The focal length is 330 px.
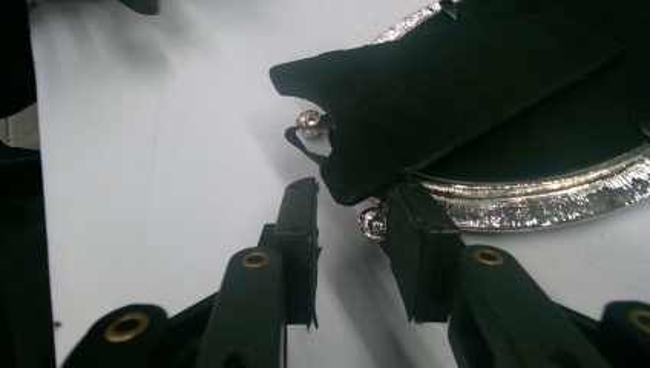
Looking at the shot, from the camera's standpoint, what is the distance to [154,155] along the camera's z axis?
0.164m

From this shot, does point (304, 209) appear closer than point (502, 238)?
Yes

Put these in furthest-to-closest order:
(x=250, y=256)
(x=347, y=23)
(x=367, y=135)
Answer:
(x=347, y=23) → (x=367, y=135) → (x=250, y=256)

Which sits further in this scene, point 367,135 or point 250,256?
point 367,135

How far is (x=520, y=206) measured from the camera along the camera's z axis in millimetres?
110

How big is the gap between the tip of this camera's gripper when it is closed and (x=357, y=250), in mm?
20

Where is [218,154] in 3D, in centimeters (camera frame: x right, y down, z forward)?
(-5.0, -1.4, 15.6)

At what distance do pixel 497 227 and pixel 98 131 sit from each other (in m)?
0.199

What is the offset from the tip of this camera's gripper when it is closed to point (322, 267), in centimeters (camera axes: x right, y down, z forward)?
(-0.9, 2.4, 0.7)

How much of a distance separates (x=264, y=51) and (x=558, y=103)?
14.7 cm

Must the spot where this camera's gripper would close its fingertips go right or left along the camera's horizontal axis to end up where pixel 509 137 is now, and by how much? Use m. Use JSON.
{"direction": "right", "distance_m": 0.047}

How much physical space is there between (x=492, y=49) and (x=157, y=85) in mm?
174

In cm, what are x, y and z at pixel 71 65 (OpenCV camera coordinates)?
(-16.8, -7.9, 21.9)

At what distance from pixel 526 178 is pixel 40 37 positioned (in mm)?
327

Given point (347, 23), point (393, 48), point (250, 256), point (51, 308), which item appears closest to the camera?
point (250, 256)

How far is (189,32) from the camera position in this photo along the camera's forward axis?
21.4cm

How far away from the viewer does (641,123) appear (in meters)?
0.110

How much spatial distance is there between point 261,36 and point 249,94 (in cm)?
4.8

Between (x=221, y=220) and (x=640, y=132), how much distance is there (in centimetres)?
15.3

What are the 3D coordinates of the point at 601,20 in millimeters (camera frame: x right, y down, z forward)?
(112, -66, 134)

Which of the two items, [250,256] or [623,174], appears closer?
[250,256]

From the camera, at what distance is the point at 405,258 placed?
7.8 cm

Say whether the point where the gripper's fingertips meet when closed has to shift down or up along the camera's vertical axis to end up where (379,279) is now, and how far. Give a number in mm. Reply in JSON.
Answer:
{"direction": "down", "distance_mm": 26}

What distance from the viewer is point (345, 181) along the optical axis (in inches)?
3.60

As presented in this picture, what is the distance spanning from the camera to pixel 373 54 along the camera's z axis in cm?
11.9

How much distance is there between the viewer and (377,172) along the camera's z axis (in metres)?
0.092

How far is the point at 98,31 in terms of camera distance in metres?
0.235
